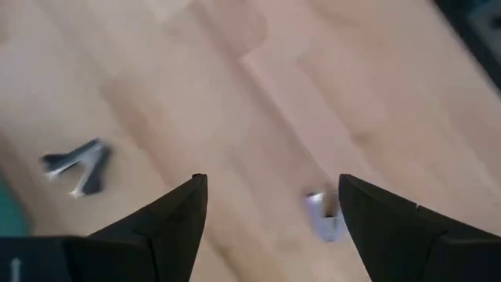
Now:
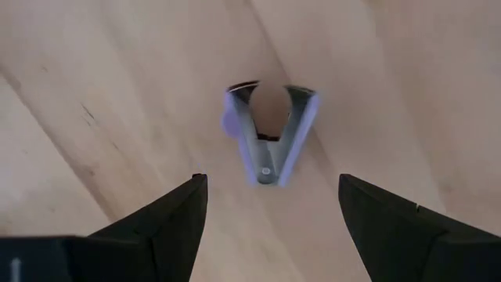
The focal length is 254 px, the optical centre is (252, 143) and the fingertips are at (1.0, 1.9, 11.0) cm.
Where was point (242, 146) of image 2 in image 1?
[316, 223]
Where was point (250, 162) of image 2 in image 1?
[320, 231]
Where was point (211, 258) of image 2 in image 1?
out of view
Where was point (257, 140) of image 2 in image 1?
[324, 218]
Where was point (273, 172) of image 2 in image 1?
[332, 234]
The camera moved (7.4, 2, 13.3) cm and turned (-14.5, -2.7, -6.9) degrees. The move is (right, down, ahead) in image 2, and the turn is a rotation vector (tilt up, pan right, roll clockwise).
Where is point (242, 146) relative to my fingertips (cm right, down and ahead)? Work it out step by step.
Match in image 1: (316, 223)
Lens distortion: small
With the camera's turn undone = (316, 223) rotated by (14.5, 2.7, 6.9) degrees = (319, 164)
Disparity in x = 319 - 242 = 77 px
Pixels from centre = 319 - 252 = 67 px
Depth = (focal length * move right - pixels from centre * move ahead) / disparity = (254 * 7.4 - 67 * 13.3) / 77 = (1879.6 - 891.1) / 77 = 988.5 / 77 = 12.8 cm
Right of the camera = (x - centre x) * depth / focal length = (242 - 252) * 12.8 / 254 = -0.5 cm
Down from the camera = (y - centre y) * depth / focal length = (146 - 143) * 12.8 / 254 = 0.2 cm
From the fingertips = (right, down, depth) - fingertips = (-0.5, 0.2, 12.8) - (1.0, 1.9, 11.0) = (-1.5, -1.7, 1.8) cm
Between the fingers? no
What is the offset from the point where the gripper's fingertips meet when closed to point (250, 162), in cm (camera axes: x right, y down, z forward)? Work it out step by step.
Match in image 1: (320, 231)
Lens distortion: small
With the camera's turn undone = (320, 231) rotated by (14.5, 2.7, 6.9) degrees = (322, 172)
Disparity in x = 322 - 250 = 72 px
Pixels from centre = 322 - 252 = 70 px
Depth = (focal length * move right - pixels from centre * move ahead) / disparity = (254 * 7.4 - 70 * 13.3) / 72 = (1879.6 - 931) / 72 = 948.6 / 72 = 13.2 cm
Right of the camera = (x - centre x) * depth / focal length = (250 - 252) * 13.2 / 254 = -0.1 cm
Down from the camera = (y - centre y) * depth / focal length = (162 - 143) * 13.2 / 254 = 1.0 cm
From the fingertips = (right, down, depth) - fingertips = (-0.1, 1.0, 13.2) - (1.0, 1.9, 11.0) = (-1.1, -0.9, 2.2) cm
Between the fingers? no
